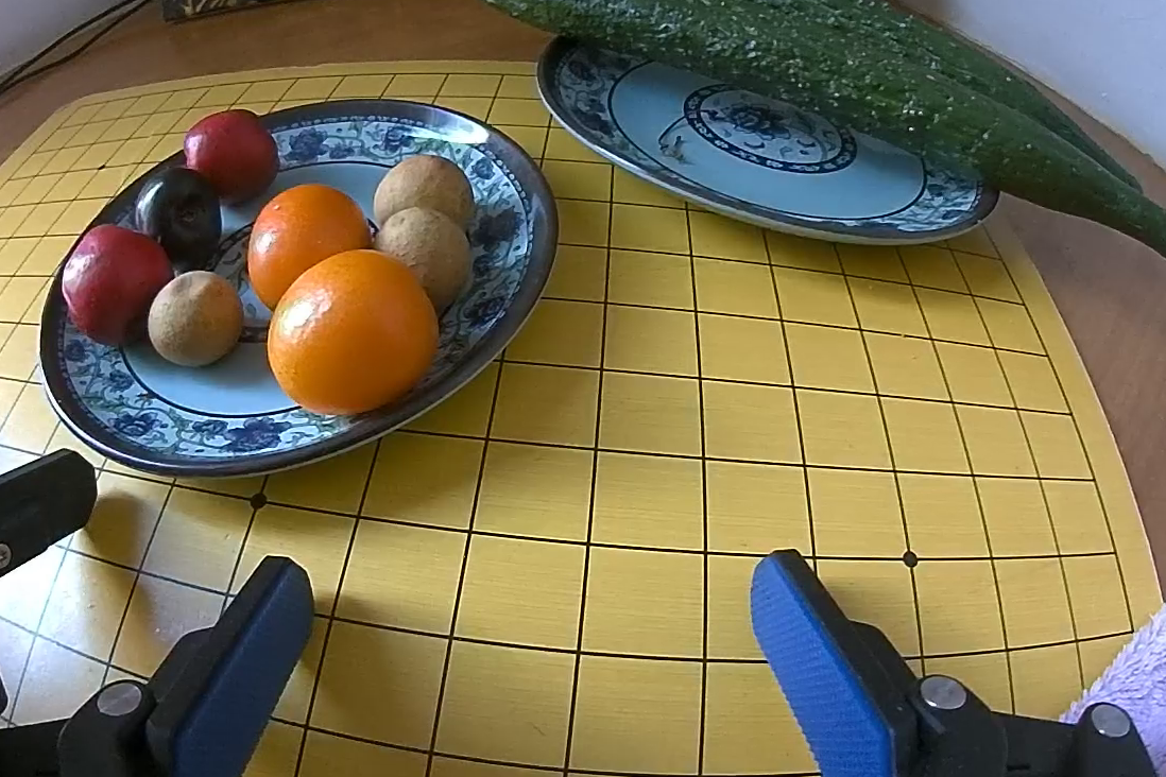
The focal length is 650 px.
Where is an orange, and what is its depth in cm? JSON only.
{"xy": [352, 338], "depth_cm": 11.8}
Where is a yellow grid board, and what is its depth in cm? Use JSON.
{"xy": [534, 763], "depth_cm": 10.0}
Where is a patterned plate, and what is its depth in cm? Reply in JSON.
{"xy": [758, 160], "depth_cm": 20.3}
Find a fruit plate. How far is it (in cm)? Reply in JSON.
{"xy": [151, 414], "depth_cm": 13.7}
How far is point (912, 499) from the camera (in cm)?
13.0
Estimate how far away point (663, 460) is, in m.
0.138
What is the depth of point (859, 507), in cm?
12.9
